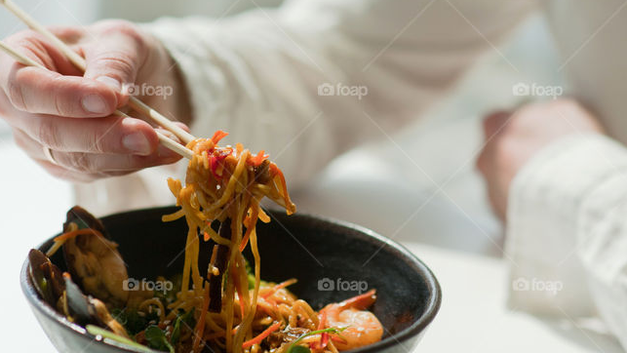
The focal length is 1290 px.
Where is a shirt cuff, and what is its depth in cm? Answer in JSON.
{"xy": [557, 222], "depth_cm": 79.4}
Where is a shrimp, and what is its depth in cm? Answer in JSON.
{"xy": [352, 322], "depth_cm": 66.6}
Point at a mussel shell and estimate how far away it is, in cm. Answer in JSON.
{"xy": [45, 276], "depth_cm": 61.4}
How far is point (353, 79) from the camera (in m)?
1.004
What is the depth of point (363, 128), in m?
1.013
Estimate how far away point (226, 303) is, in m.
0.664
